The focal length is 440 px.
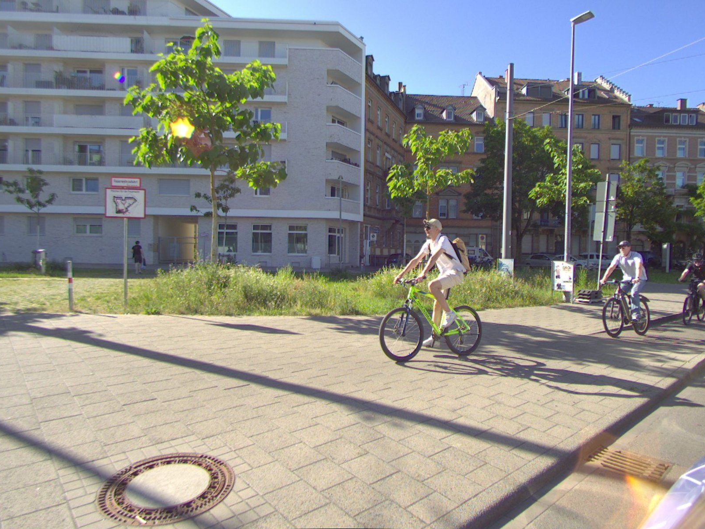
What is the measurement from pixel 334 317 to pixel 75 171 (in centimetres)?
3312

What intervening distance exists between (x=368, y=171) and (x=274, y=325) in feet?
107

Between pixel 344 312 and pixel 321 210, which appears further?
pixel 321 210

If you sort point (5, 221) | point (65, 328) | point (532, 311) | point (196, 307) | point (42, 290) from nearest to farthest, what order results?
point (65, 328) → point (196, 307) → point (532, 311) → point (42, 290) → point (5, 221)

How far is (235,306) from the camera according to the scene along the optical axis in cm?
949

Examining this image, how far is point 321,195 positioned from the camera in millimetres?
33978

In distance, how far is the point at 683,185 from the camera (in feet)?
170

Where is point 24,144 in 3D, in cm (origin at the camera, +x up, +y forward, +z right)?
(887, 3299, -2522)

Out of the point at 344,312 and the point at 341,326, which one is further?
the point at 344,312

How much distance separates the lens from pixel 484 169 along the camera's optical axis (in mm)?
35654

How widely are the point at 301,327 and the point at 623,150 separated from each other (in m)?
56.0

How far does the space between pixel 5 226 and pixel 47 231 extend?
10.5 feet

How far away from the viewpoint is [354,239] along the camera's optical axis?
124ft

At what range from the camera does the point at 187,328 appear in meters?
6.99

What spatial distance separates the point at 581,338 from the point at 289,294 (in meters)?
6.32

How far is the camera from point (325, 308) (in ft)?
31.1

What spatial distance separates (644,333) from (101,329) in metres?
10.0

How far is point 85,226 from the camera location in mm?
33811

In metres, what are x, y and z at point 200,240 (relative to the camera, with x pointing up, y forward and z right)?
(1.81, 34.12, -11.94)

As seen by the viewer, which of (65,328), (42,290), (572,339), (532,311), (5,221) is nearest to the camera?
(65,328)

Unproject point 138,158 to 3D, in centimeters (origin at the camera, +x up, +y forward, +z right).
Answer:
(258, 1091, -542)

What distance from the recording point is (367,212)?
38.8 m

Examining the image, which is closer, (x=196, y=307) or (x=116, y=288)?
(x=196, y=307)
